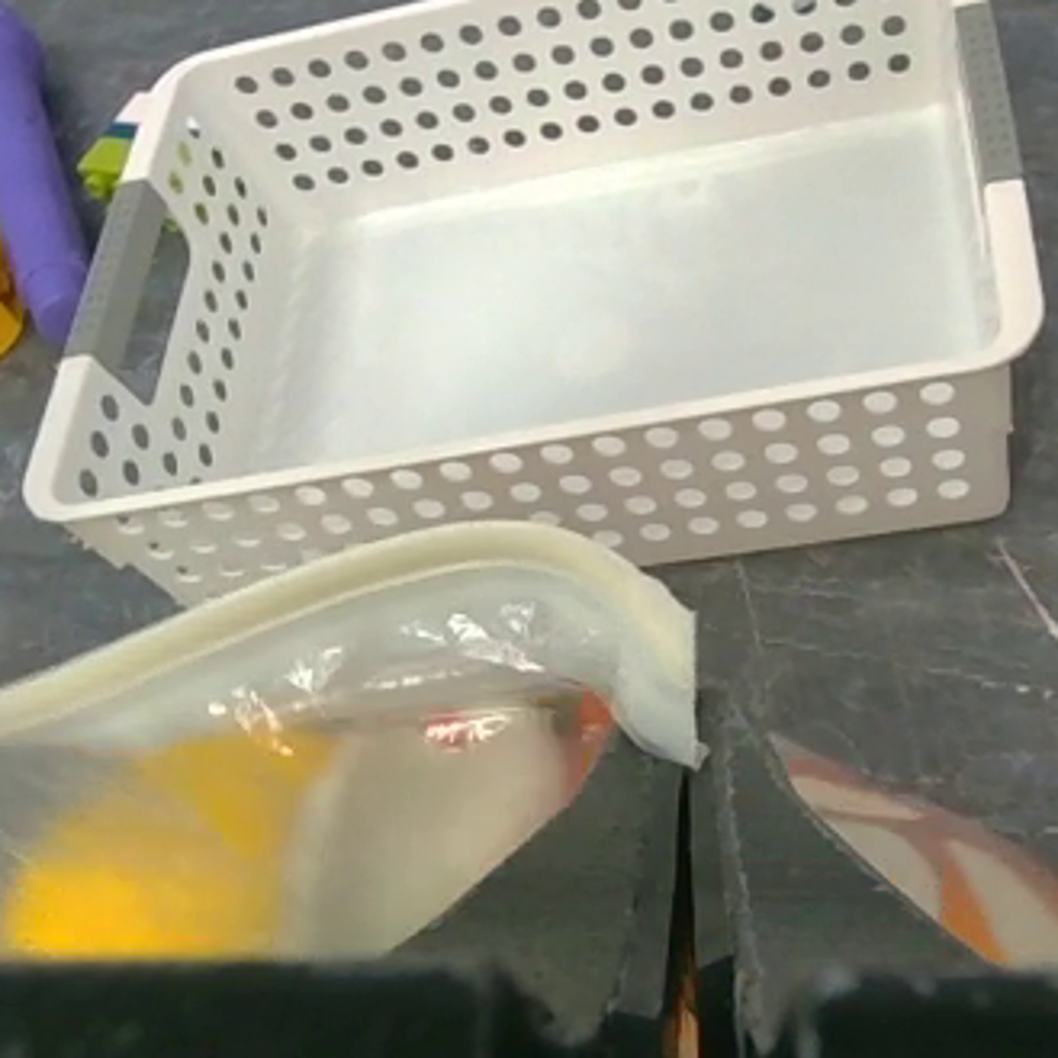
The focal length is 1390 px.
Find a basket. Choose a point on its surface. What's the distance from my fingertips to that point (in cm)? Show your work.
Where the fingertips would meet: pixel (689, 711), depth ≈ 15.0 cm
Basket: pixel (612, 284), depth ≈ 50.7 cm
Ahead = object depth − fingertip depth = 50.7 − 15.0 = 35.7 cm
Right of the fingertips ≈ -3.2 cm
Down from the fingertips ≈ -11.5 cm
Total distance = √(ahead² + right² + down²) = √(35.7² + (-3.2)² + (-11.5)²) = 37.6 cm
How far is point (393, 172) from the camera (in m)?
0.546
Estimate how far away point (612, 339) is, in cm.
49.3
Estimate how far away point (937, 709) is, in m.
0.390
